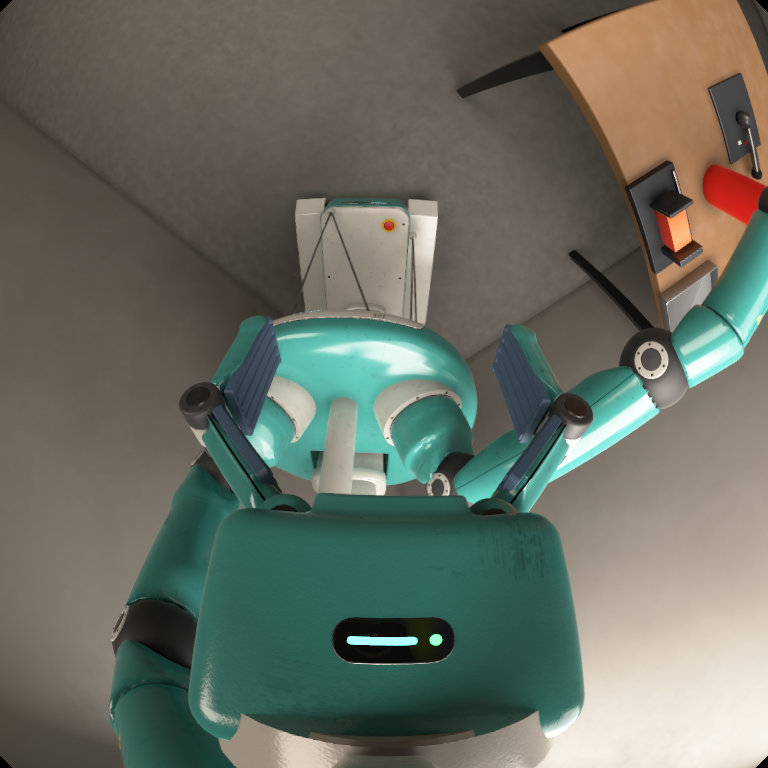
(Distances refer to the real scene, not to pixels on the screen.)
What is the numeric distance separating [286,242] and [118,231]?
2.433 ft

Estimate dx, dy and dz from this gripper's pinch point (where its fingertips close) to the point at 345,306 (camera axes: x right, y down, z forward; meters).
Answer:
(-0.148, -0.275, 1.058)

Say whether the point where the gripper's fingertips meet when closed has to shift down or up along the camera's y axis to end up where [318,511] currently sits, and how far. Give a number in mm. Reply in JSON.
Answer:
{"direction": "down", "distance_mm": 44}

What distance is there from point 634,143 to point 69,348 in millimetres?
1386

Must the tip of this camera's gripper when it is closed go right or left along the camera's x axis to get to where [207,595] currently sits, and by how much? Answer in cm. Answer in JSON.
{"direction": "left", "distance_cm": 3.3}

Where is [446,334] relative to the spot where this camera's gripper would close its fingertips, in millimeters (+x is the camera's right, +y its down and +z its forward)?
(305, -225, 1417)

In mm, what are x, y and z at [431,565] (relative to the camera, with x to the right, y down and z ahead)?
(8, 31, 48)

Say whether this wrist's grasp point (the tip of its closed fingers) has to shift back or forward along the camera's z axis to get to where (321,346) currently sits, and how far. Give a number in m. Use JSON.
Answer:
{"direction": "forward", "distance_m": 0.375}

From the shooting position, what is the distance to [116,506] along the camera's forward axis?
56.7 cm

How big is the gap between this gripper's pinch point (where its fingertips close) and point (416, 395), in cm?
39.6

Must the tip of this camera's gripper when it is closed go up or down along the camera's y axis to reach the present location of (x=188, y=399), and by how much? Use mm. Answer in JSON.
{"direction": "down", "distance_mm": 24}

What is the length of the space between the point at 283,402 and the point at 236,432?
1.521 ft

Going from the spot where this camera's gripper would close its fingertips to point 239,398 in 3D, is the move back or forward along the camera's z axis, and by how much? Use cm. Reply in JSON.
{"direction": "back", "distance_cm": 3.7}

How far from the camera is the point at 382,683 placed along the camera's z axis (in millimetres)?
34

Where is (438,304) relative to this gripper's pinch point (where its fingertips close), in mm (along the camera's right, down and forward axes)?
(248, -346, 1298)

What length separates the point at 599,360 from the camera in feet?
3.493

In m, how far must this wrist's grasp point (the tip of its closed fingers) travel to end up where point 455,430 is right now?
0.404

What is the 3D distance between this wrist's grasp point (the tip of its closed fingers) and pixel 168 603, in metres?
0.293

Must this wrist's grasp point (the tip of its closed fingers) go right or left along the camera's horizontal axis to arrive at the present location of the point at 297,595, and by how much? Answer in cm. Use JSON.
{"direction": "left", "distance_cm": 1.6}

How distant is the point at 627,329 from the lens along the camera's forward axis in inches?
40.14
